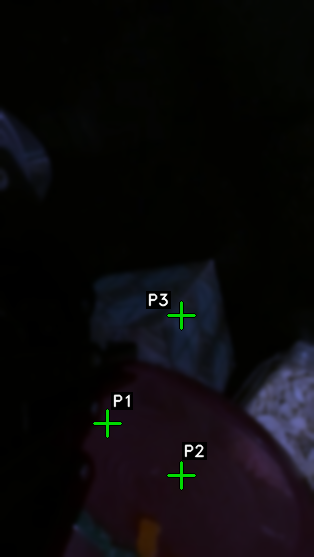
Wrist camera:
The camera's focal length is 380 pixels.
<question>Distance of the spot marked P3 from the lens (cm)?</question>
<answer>about 26.8 cm</answer>
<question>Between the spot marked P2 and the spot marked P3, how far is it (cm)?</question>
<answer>about 11.1 cm</answer>
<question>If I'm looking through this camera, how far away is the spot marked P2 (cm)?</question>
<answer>about 18.1 cm</answer>
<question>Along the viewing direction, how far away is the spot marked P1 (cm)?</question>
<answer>about 18.7 cm</answer>
